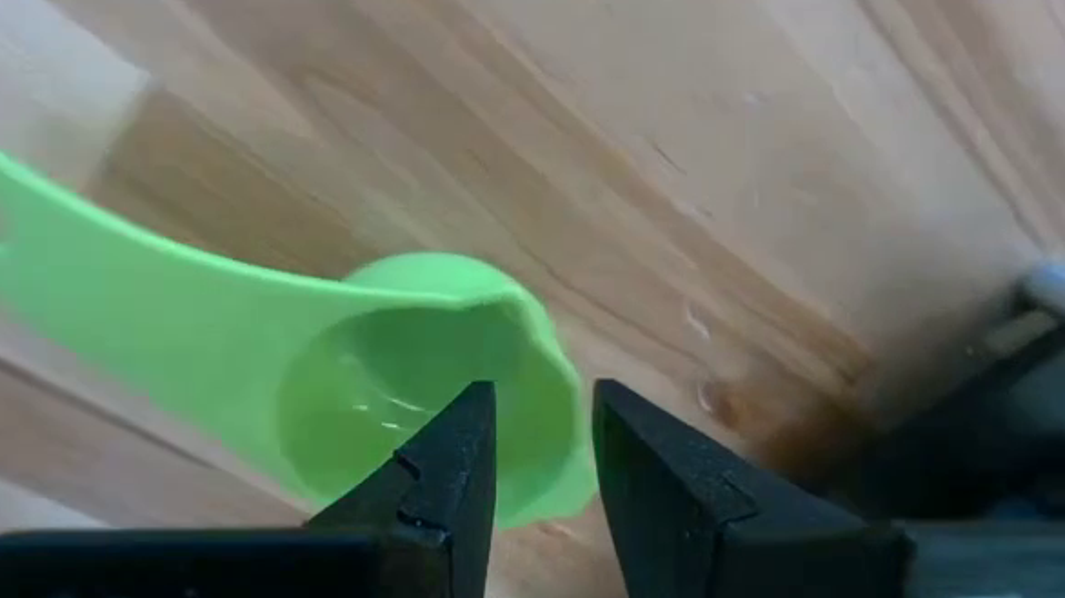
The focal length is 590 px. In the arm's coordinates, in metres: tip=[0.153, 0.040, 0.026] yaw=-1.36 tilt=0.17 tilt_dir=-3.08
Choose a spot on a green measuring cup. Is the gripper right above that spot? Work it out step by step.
Green measuring cup: pixel (308, 364)
Where the gripper would land: (548, 371)
Gap right in the picture ≈ -0.046 m
Gap up in the picture ≈ 0.003 m
Picture right, in the arm's axes = (cos(yaw), sin(yaw)) = (cos(-1.36), sin(-1.36)) = (0.209, -0.978)
Picture up, in the arm's axes = (-sin(yaw), cos(yaw)) = (0.978, 0.209)
Move = gap right × picture right + gap up × picture up = -0.046 × (0.209, -0.978) + 0.003 × (0.978, 0.209) = (-0.007, 0.046) m
Target = tip + move = (0.153, 0.040) + (-0.007, 0.046) = (0.146, 0.086) m
Length of the move = √((-0.007)² + 0.046²) = 0.047 m
Lined up (within 0.02 m)? 0.047 ≥ 0.02, so no
